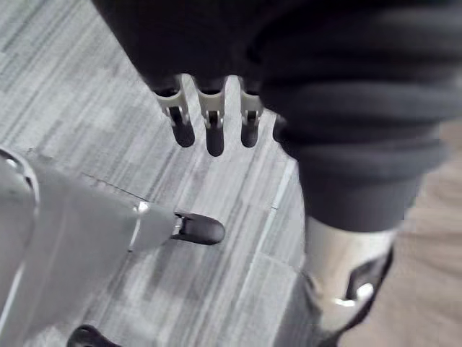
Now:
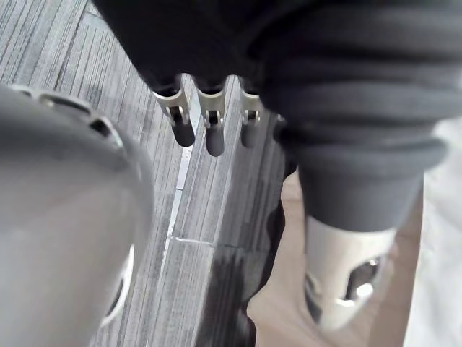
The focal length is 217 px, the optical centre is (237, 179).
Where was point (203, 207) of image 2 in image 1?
[293, 229]
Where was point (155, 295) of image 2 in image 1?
[237, 304]
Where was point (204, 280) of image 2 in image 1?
[284, 306]
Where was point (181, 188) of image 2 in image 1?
[276, 207]
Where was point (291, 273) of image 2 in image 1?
[400, 315]
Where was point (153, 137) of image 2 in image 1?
[260, 159]
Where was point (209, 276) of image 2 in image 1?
[289, 303]
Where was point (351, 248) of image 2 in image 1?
on the gripper
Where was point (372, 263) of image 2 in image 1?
on the gripper
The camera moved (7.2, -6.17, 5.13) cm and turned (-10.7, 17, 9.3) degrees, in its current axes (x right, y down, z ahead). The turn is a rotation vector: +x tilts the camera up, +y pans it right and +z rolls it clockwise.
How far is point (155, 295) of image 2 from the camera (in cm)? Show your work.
Match in image 1: (237, 304)
Lens distortion: small
With the camera's turn undone = (237, 304) rotated by (10.7, -17, -9.3) degrees = (190, 261)
Disparity in x = 190 - 155 = 35 px
Pixels from centre = 190 - 237 = -47 px
Depth = (focal length · move right - pixels from centre · move ahead) / disparity = (217 · 7.2 - (-47) · 5.13) / 35 = (1562.4 - (-241.11)) / 35 = 1803.51 / 35 = 51.5 cm
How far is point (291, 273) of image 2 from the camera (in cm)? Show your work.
Match in image 1: (400, 315)
Lens distortion: small
With the camera's turn undone = (400, 315) rotated by (10.7, -17, -9.3) degrees = (320, 232)
Disparity in y = 232 - 273 = -41 px
Pixels from centre = 232 - 179 = 53 px
Depth = (focal length · move down - pixels from centre · move ahead) / disparity = (217 · (-6.17) - 53 · 5.13) / (-41) = (-1338.89 - 271.89) / (-41) = -1610.78 / (-41) = 39.3 cm
